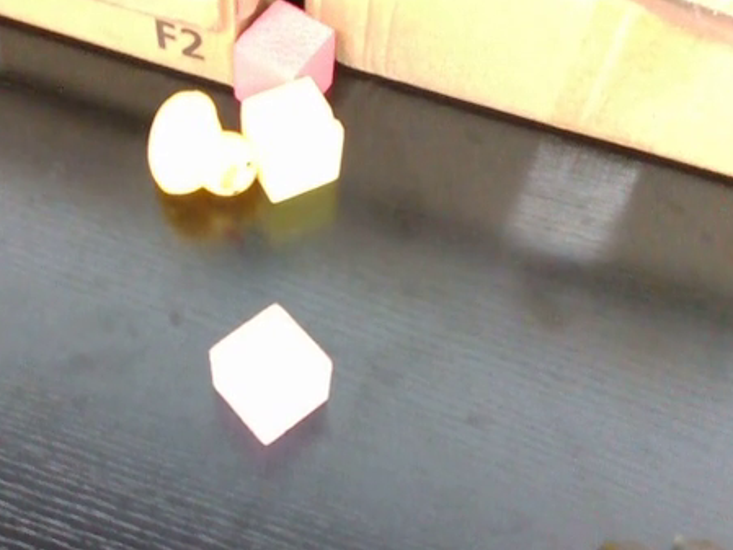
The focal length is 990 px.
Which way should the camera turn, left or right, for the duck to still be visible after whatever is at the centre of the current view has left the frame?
left
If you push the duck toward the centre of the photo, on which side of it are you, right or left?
left
